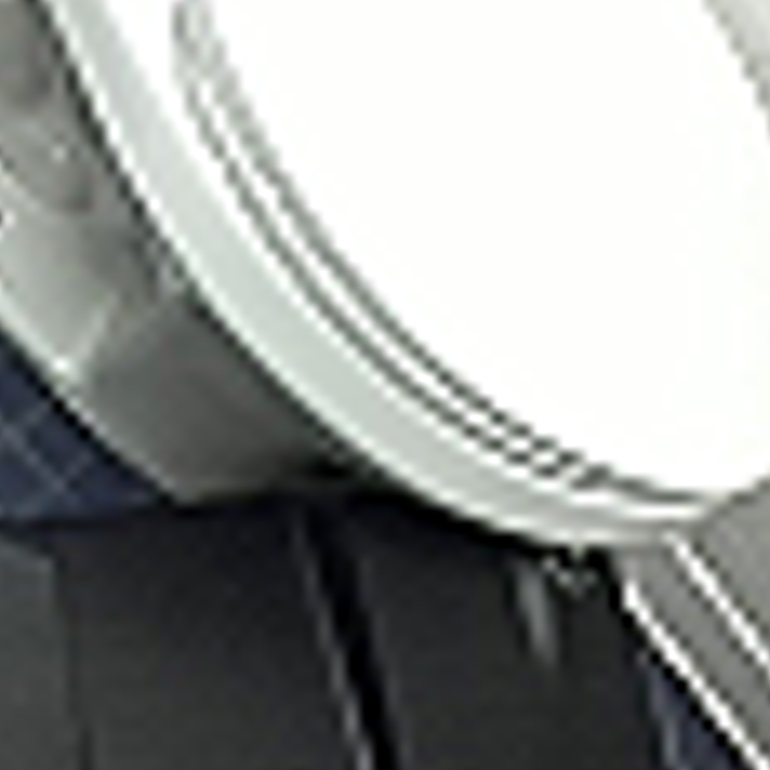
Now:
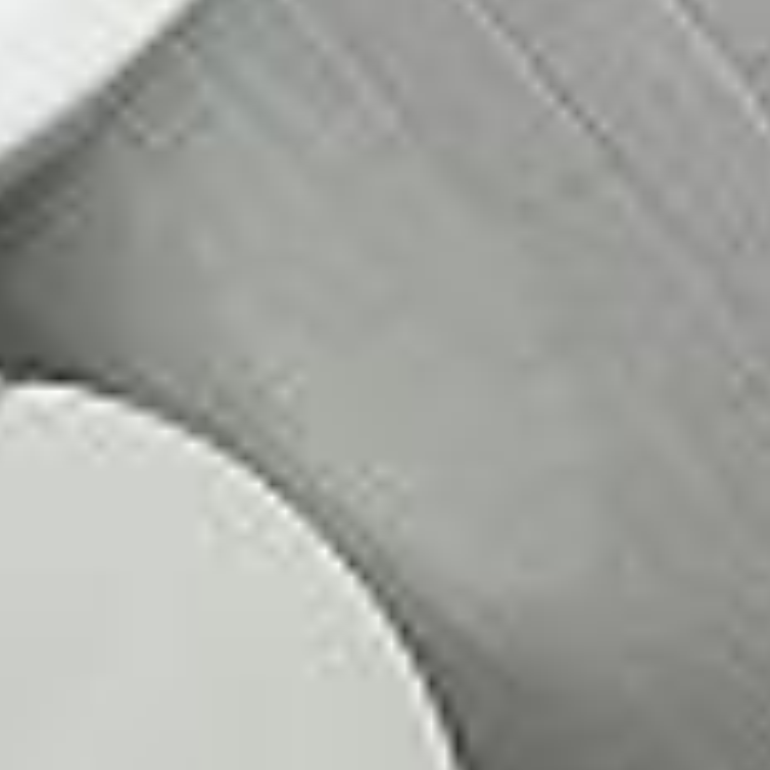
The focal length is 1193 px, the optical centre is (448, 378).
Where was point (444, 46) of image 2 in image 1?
out of view
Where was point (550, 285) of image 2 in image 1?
out of view
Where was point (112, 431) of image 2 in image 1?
out of view
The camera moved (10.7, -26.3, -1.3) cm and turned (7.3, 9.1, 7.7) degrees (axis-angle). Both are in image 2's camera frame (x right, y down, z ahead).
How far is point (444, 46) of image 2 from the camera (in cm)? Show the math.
Same point in image 1: out of view, so can't triangulate
Depth by eye: about 59.3 cm
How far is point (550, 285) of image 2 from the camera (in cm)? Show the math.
Same point in image 1: out of view, so can't triangulate
Depth by eye: about 65.0 cm
